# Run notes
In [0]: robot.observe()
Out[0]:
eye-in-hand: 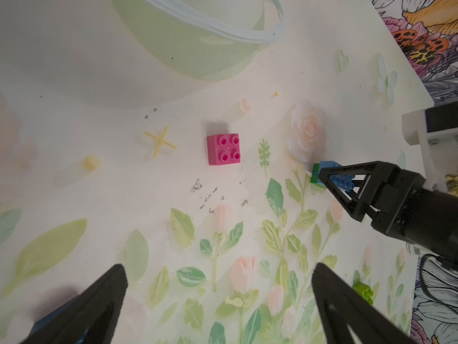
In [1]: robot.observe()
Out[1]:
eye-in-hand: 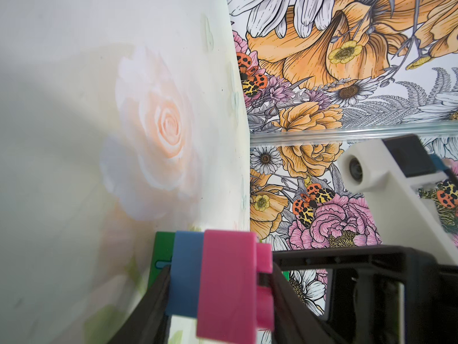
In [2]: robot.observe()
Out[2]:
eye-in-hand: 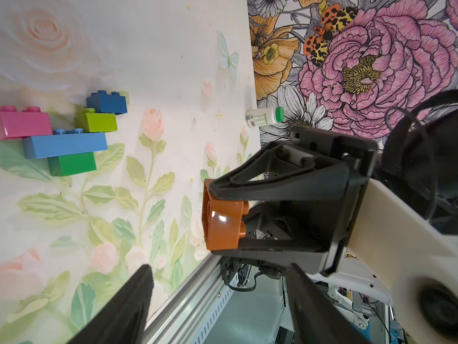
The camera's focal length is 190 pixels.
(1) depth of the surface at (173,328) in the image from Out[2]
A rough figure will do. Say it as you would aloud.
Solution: Thirty-three centimetres
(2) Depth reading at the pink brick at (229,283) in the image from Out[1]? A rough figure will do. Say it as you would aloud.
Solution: Seven centimetres
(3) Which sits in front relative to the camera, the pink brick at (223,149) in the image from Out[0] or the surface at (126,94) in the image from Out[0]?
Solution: The surface at (126,94) in the image from Out[0]
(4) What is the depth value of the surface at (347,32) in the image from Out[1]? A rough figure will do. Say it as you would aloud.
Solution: Forty centimetres
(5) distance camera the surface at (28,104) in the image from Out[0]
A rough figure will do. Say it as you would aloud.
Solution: Fourteen centimetres
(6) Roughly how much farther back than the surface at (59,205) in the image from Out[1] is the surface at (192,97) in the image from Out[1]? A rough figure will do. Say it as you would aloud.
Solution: Ten centimetres
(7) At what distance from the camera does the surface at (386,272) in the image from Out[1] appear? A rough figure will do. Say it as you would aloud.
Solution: Eleven centimetres
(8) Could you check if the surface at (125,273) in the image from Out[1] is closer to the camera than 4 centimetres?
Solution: No
